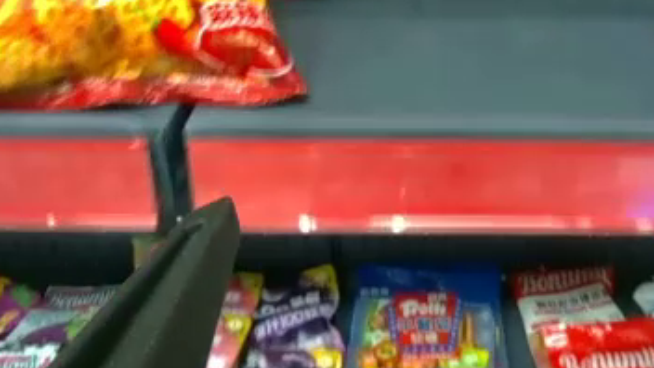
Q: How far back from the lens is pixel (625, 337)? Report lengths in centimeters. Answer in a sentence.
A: The camera sees pixel (625, 337) at a depth of 57.7 cm.
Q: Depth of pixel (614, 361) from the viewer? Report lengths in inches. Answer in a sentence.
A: Pixel (614, 361) appears at a camera distance of 22.0 in.
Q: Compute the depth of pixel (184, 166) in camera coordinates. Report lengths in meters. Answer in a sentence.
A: Pixel (184, 166) appears at a camera distance of 0.292 m.
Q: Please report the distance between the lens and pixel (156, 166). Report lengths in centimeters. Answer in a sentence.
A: The depth of pixel (156, 166) is 28.6 cm.
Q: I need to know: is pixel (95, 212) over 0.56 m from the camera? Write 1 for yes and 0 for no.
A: 0
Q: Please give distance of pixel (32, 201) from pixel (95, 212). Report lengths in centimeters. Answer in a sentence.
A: The 3D distance between pixel (32, 201) and pixel (95, 212) comes to 2.8 cm.
